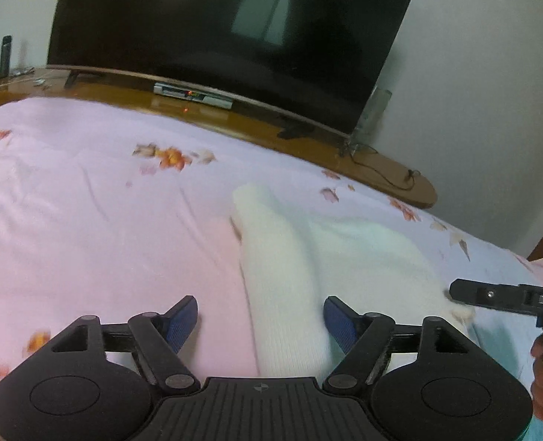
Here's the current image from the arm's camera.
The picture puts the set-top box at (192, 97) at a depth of 80.6 centimeters.
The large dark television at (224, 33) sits 69.4 centimeters from the camera.
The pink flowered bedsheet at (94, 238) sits 17.6 centimeters from the camera.
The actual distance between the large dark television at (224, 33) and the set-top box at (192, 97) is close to 23.1 centimeters.
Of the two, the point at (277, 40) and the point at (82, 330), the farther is the point at (277, 40).
